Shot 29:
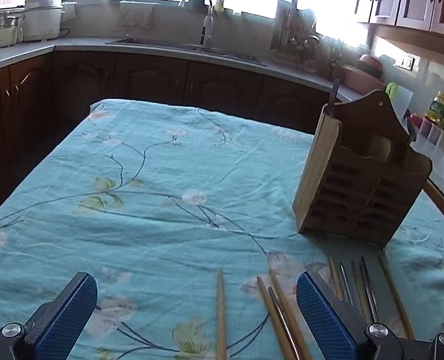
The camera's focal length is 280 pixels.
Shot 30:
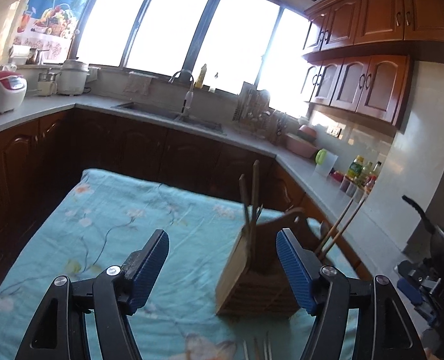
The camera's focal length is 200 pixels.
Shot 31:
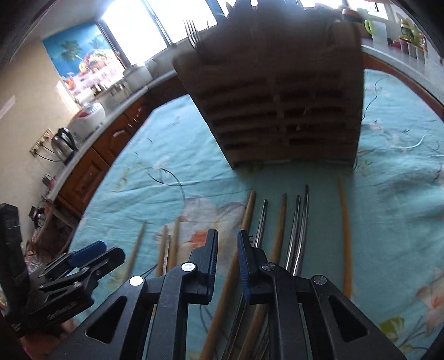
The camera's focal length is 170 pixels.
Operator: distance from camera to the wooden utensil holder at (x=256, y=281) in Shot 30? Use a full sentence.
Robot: Seen from the camera, the wooden utensil holder at (x=256, y=281) in Shot 30 lies at a depth of 225 millimetres.
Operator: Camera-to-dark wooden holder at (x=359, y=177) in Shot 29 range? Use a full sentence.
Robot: The distance between the lens and the dark wooden holder at (x=359, y=177) in Shot 29 is 276 millimetres.
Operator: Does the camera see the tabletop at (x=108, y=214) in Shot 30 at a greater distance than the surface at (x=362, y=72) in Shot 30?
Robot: No.
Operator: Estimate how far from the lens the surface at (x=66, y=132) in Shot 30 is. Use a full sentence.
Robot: Along the camera's viewing axis, the surface at (x=66, y=132) in Shot 30 is 997 millimetres out.
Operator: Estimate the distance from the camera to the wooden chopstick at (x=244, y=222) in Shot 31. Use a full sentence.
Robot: Looking through the camera, the wooden chopstick at (x=244, y=222) in Shot 31 is about 145 millimetres away.
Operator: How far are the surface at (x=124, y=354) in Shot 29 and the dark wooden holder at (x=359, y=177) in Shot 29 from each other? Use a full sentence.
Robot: The distance from the surface at (x=124, y=354) in Shot 29 to the dark wooden holder at (x=359, y=177) in Shot 29 is 279 millimetres.
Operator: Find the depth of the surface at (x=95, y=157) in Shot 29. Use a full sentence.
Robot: The estimated depth of the surface at (x=95, y=157) in Shot 29 from the camera is 356 millimetres.
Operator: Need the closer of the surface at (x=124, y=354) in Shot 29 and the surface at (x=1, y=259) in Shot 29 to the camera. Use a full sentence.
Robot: From the camera's viewpoint, the closer of the surface at (x=124, y=354) in Shot 29 and the surface at (x=1, y=259) in Shot 29 is the surface at (x=124, y=354) in Shot 29.
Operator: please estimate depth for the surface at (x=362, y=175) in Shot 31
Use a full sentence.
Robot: The depth at the surface at (x=362, y=175) in Shot 31 is 125 millimetres.
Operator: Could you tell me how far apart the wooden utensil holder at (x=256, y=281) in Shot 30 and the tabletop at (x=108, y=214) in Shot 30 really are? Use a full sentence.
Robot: Measured point to point, the wooden utensil holder at (x=256, y=281) in Shot 30 and the tabletop at (x=108, y=214) in Shot 30 are 330 millimetres apart.
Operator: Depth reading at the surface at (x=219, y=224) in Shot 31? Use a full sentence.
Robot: The camera is separated from the surface at (x=219, y=224) in Shot 31 by 157 millimetres.
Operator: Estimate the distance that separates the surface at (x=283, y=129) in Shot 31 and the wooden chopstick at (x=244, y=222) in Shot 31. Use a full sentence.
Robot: The wooden chopstick at (x=244, y=222) in Shot 31 lies at a distance from the surface at (x=283, y=129) in Shot 31 of about 88 millimetres.
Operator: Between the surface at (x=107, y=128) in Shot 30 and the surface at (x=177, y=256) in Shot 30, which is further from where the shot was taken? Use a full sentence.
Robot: Given the surface at (x=177, y=256) in Shot 30 and the surface at (x=107, y=128) in Shot 30, the farther one from the lens is the surface at (x=107, y=128) in Shot 30.
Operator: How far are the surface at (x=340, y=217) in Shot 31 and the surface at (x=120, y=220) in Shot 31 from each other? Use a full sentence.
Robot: The vector from the surface at (x=340, y=217) in Shot 31 to the surface at (x=120, y=220) in Shot 31 has a length of 270 millimetres.
